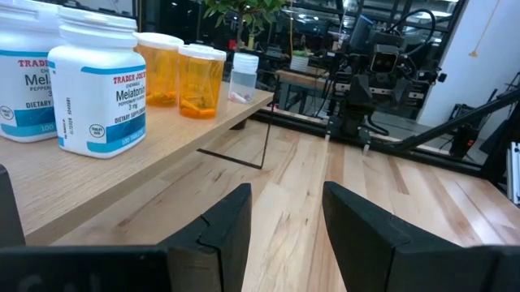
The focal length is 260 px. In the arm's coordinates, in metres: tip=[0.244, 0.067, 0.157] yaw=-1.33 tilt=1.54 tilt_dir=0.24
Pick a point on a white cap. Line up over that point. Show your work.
White cap: at (244, 60)
Spot straight below the gripper: below the image
Offset right in the image ≈ -0.042 m
Offset up in the image ≈ 0.275 m
Image right, in the arm's axes = (cos(yaw), sin(yaw)) = (cos(-1.33), sin(-1.33)) = (0.238, -0.971)
Image up, in the arm's axes = (-sin(yaw), cos(yaw)) = (0.971, 0.238)
Move = offset right * image right + offset up * image up = -0.042 * (0.238, -0.971) + 0.275 * (0.971, 0.238) = (0.257, 0.106) m
Target = tip + move = (0.244, 0.067) + (0.257, 0.106) = (0.501, 0.173) m
Distance to move = sqrt(0.257^2 + 0.106^2) = 0.278 m
Lined up before the move (within 0.02 m)? 0.278 >= 0.02, so no
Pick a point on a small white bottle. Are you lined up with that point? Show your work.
Small white bottle: at (242, 83)
Spot straight below the gripper: below the image
Offset right in the image ≈ -0.040 m
Offset up in the image ≈ 0.277 m
Image right, in the arm's axes = (cos(yaw), sin(yaw)) = (cos(-1.33), sin(-1.33)) = (0.238, -0.971)
Image up, in the arm's axes = (-sin(yaw), cos(yaw)) = (0.971, 0.238)
Move = offset right * image right + offset up * image up = -0.040 * (0.238, -0.971) + 0.277 * (0.971, 0.238) = (0.259, 0.105) m
Target = tip + move = (0.244, 0.067) + (0.259, 0.105) = (0.503, 0.172) m
Distance to move = sqrt(0.259^2 + 0.105^2) = 0.279 m
Lined up (within 0.02 m)? 0.279 >= 0.02, so no
